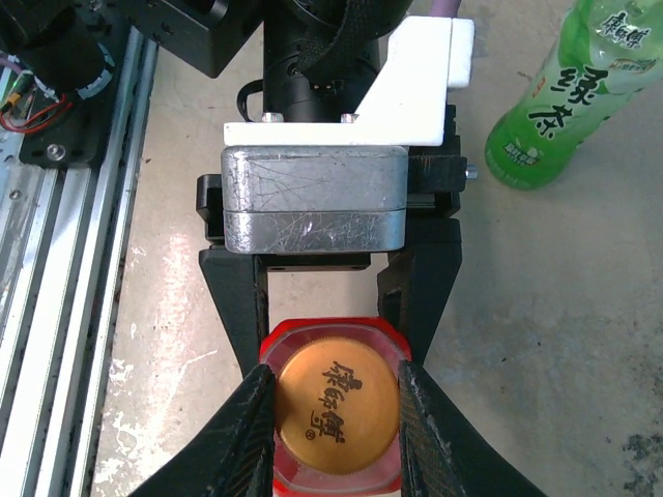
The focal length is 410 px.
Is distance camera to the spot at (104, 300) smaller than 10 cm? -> nope
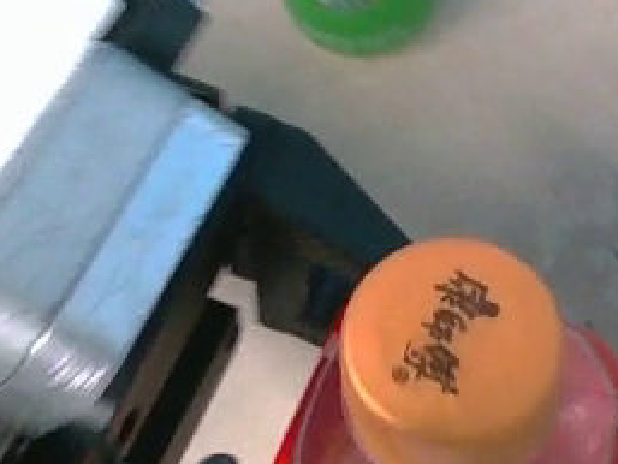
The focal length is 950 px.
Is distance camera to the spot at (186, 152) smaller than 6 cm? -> nope
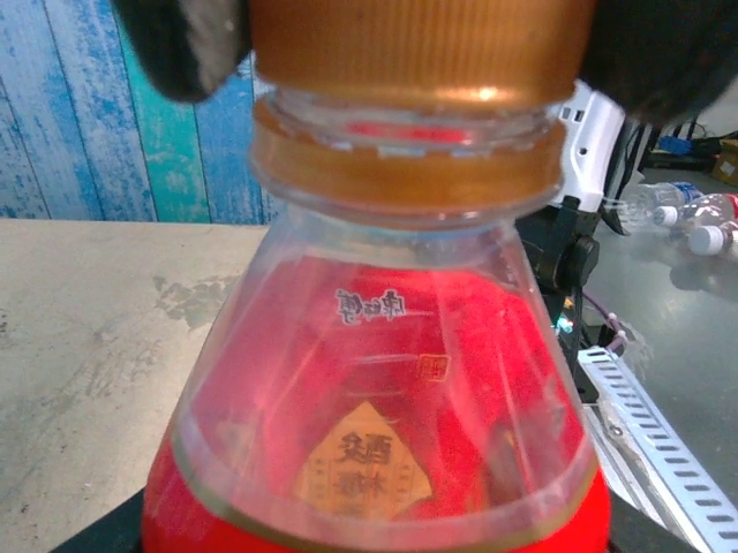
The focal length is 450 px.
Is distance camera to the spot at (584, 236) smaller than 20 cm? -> nope
